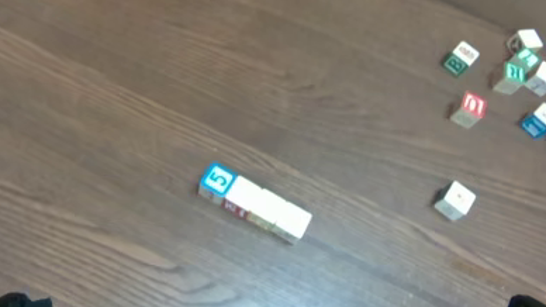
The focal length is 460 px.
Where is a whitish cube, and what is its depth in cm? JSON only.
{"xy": [456, 197], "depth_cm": 53.2}
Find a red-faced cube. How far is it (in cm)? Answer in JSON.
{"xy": [469, 113], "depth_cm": 59.2}
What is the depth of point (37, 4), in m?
0.579
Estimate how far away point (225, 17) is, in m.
0.622
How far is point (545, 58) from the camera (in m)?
0.699
